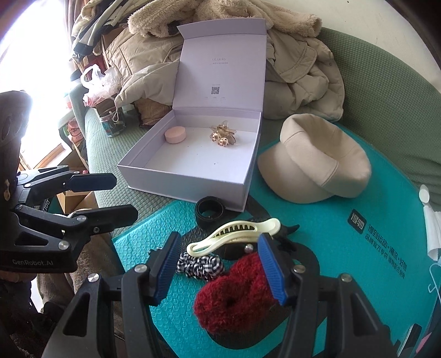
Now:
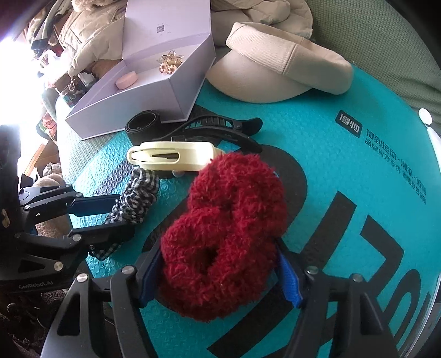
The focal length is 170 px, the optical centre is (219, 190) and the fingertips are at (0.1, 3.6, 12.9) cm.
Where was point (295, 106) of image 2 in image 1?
[321, 207]
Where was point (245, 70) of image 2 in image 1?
[293, 175]
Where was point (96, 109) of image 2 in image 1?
[156, 174]
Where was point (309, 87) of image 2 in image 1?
[334, 194]
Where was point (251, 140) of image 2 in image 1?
[287, 238]
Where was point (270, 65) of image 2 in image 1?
[314, 179]
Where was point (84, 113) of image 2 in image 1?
[142, 172]
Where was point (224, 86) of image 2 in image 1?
[273, 184]
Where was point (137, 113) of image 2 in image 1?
[202, 194]
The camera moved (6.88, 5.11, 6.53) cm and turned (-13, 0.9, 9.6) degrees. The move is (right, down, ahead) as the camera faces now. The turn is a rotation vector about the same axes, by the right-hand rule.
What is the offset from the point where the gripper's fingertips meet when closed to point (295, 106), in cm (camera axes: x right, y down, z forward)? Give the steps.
In image 1: (321, 207)
Lens distortion: too large to triangulate
Depth by eye ≈ 17.9 cm
Right of the camera ≈ 9.6 cm
Down from the camera ≈ -10.6 cm
Offset = (right, down, depth) - fingertips = (9.6, -10.6, 17.9) - (0.1, 3.6, 12.9) = (9.5, -14.2, 5.0) cm
Would closing now pinch that exact spot? no
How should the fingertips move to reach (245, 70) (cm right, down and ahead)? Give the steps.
In image 1: (293, 175)
Lens distortion: too large to triangulate
Depth by eye ≈ 16.7 cm
Right of the camera ≈ 3.3 cm
Down from the camera ≈ -14.7 cm
Offset = (right, down, depth) - fingertips = (3.3, -14.7, 16.7) - (0.1, 3.6, 12.9) = (3.2, -18.3, 3.8) cm
Would closing now pinch that exact spot? no
